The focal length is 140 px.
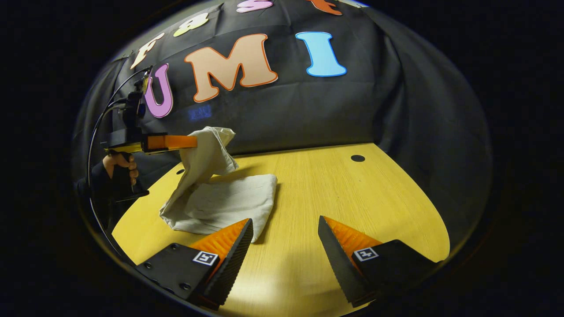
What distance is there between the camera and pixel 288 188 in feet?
1.352

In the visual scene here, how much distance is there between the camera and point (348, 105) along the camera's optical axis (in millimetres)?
493

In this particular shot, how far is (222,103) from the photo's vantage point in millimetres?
505

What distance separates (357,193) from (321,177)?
0.133m

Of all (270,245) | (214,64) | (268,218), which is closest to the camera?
(270,245)

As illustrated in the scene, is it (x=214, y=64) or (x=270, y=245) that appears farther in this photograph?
(x=214, y=64)

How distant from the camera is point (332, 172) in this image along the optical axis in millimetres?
451

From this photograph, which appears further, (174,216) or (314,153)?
(314,153)

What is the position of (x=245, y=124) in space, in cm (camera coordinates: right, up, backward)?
(-15.8, 18.0, -56.1)

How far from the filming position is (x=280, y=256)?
0.691ft

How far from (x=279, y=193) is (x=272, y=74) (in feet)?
1.577

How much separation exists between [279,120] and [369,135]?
427mm

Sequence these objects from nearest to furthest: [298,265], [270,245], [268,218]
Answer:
[298,265]
[270,245]
[268,218]

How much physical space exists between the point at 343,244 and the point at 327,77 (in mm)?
579

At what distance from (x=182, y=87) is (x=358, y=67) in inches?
30.50

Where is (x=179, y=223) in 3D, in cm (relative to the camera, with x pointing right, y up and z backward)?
(-29.5, -20.0, -28.2)

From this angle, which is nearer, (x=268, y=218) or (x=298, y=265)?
(x=298, y=265)

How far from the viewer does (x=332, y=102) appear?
491 millimetres

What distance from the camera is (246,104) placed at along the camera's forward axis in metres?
0.509

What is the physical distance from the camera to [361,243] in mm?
82

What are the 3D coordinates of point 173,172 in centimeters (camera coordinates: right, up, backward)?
(-62.9, -7.1, -63.4)

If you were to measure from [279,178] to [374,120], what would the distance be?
0.520m

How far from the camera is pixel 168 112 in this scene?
48.1cm
